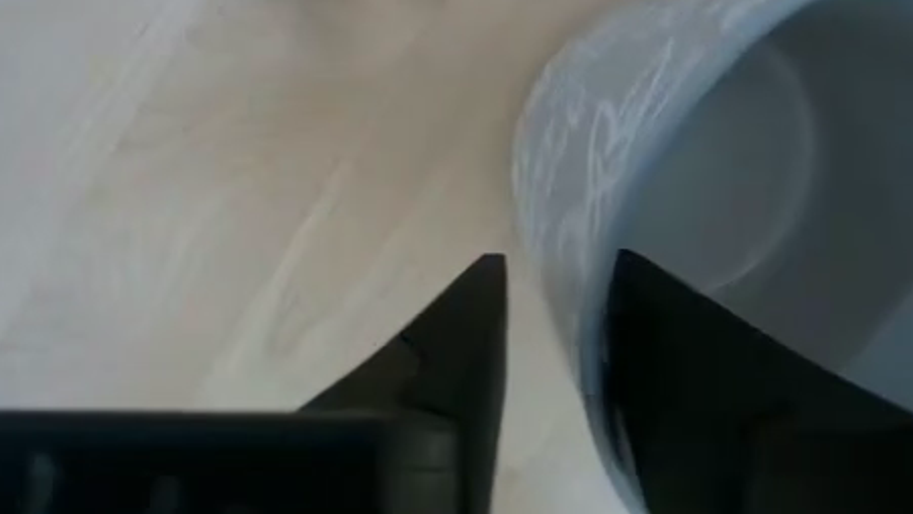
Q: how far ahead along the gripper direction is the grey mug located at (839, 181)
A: Approx. 0.056 metres.
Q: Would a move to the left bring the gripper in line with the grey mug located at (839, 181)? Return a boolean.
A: False
